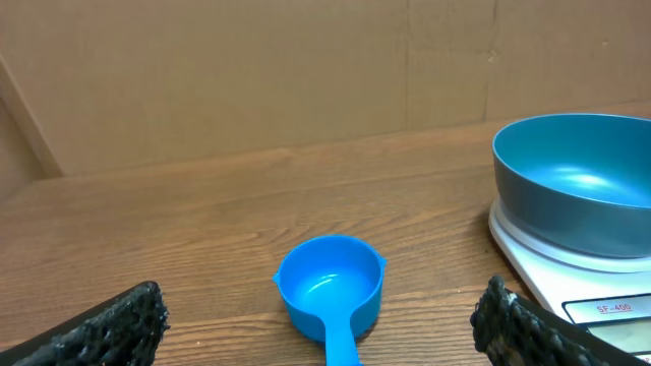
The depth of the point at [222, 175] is 554 mm.
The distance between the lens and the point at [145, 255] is 392 mm.
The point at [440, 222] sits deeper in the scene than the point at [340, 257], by 70 mm.
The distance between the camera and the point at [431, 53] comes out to 553 mm.
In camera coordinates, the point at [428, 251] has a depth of 342 mm.
